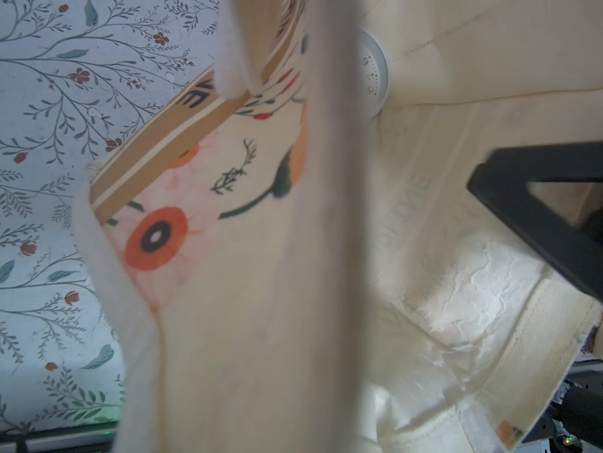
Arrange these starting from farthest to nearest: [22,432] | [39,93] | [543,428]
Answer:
[543,428]
[39,93]
[22,432]

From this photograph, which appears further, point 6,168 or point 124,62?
point 124,62

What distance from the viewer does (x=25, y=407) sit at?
0.714 ft

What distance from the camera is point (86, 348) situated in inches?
9.20

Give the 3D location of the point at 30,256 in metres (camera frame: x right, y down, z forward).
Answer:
(-0.249, 0.025, 0.229)

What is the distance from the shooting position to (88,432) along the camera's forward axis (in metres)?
0.227

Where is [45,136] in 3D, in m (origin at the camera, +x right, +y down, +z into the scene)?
(-0.248, -0.082, 0.240)

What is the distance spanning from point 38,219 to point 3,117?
0.097 m

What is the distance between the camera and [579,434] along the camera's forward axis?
356mm

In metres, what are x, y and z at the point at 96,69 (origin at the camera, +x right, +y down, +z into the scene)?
(-0.213, -0.153, 0.258)

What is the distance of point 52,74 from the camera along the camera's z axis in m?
0.247

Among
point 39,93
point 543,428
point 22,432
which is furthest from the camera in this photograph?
point 543,428

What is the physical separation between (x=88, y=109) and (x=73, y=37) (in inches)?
2.86

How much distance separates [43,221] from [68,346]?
0.368 feet

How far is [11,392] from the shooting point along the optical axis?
216 millimetres

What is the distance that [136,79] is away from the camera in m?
0.268

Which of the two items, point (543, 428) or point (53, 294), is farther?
point (543, 428)

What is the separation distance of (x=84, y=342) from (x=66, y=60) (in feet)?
0.862

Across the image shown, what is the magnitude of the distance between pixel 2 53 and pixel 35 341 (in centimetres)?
25.8

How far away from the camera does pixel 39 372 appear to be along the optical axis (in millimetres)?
223

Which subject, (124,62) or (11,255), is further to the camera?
(124,62)

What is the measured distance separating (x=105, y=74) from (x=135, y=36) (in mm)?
52

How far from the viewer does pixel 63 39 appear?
252 mm
